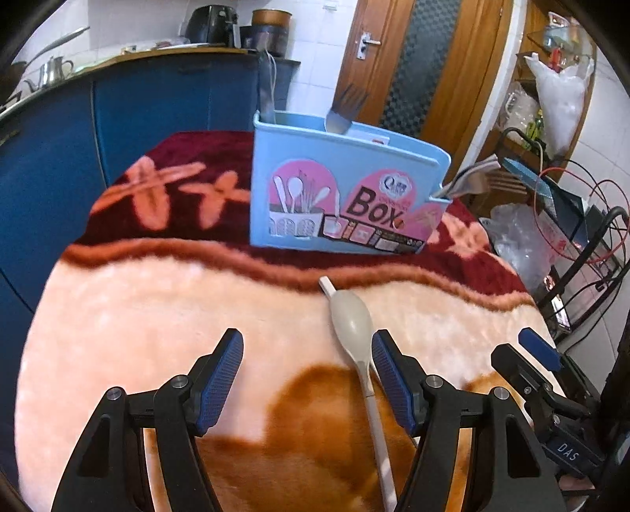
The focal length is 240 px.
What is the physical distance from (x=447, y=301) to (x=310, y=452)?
177mm

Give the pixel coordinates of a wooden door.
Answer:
(414, 59)

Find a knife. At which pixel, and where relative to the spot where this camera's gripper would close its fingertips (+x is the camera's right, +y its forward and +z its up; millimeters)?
(267, 95), offset (-32, 17, 167)

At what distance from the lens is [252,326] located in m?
0.15

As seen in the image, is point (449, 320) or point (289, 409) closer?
point (289, 409)

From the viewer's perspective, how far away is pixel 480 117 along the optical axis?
3.072 ft

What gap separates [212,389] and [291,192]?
14.3 cm

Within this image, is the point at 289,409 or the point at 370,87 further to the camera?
the point at 370,87

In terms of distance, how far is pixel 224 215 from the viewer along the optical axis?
0.755 feet

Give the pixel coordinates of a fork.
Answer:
(345, 106)

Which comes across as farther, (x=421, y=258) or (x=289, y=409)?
(x=421, y=258)

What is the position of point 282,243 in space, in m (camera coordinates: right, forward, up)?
(-0.024, 0.212, 0.022)

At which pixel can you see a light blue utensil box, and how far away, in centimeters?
(339, 189), 17.5 centimeters

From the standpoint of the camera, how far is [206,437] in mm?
102

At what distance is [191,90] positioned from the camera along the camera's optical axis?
57.1 centimetres

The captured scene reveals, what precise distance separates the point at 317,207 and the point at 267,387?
0.13m

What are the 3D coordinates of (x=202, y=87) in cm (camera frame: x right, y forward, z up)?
(-37.1, 60.8, 63.3)

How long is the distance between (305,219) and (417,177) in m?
0.10

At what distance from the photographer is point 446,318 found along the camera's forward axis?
0.19 metres

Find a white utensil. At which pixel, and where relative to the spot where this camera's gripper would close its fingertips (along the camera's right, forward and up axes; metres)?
[326,284], offset (0.013, 0.052, 0.023)

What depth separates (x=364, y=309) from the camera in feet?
0.55

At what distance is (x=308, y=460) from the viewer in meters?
0.10

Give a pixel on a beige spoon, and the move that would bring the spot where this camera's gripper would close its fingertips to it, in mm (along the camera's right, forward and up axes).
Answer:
(352,327), offset (28, 23, -3)
